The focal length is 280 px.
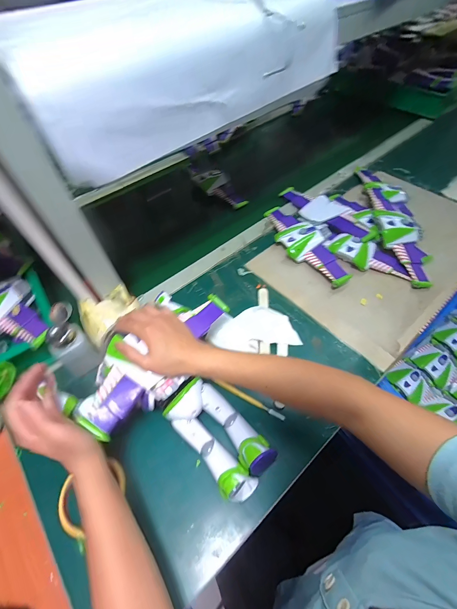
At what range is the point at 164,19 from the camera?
43.0 centimetres

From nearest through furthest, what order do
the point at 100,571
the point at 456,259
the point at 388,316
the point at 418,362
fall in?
1. the point at 100,571
2. the point at 388,316
3. the point at 418,362
4. the point at 456,259

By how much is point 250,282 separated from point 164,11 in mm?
474

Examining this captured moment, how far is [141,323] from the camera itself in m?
0.373

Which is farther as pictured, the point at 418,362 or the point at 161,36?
the point at 418,362

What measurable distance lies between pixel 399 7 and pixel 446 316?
72.4 cm

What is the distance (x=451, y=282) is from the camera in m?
0.958

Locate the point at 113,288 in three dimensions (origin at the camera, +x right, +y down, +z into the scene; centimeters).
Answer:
(-20.0, -2.8, 48.2)

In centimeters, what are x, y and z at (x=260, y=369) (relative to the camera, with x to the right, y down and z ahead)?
(4.0, 8.0, 34.4)

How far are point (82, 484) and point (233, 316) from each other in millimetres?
351

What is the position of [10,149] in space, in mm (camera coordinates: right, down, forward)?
(-224, -160, 285)

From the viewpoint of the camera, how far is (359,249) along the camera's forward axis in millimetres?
610

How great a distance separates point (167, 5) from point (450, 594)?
0.763m

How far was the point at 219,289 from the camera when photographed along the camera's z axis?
0.603m

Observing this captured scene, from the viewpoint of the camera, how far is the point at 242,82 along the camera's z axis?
44.0cm

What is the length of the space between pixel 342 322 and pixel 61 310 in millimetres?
498

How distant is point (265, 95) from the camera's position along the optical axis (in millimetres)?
466

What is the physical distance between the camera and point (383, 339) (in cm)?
51.5

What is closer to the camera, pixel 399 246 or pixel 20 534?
pixel 20 534

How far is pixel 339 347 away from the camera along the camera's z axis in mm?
513

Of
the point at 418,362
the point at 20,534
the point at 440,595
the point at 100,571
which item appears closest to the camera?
the point at 440,595

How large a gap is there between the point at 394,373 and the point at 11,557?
77.3 centimetres

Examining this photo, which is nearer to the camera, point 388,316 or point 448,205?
point 388,316
